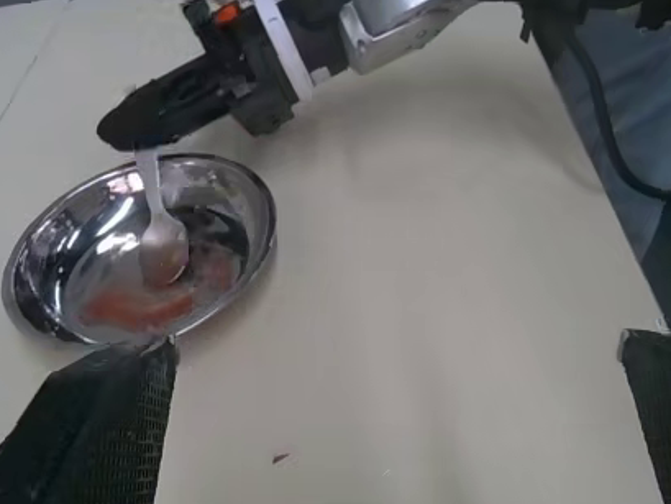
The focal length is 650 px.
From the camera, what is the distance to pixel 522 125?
376mm

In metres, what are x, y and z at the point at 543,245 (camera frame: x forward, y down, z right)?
(0.308, -0.003, 0.099)

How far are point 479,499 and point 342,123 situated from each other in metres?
0.252

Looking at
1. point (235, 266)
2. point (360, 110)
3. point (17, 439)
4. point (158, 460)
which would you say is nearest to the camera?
point (17, 439)

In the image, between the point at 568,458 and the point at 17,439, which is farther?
the point at 568,458

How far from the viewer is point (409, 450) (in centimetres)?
24.4

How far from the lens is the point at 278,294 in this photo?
0.315m

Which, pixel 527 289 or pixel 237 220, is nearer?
pixel 527 289

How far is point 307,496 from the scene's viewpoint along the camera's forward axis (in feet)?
0.782

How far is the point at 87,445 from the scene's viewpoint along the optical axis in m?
0.066

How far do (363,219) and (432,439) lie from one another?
0.133m

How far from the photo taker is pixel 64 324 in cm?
31.1

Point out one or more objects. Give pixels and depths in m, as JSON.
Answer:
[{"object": "spoon", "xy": [158, 232], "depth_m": 0.355}]

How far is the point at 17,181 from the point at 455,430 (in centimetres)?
33.5

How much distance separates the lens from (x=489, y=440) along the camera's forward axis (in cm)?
24.1

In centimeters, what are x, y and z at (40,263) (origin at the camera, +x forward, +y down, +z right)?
(33.6, 0.6, -15.3)

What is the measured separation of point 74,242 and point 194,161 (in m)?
0.078

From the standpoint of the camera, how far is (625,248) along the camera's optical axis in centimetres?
29.8
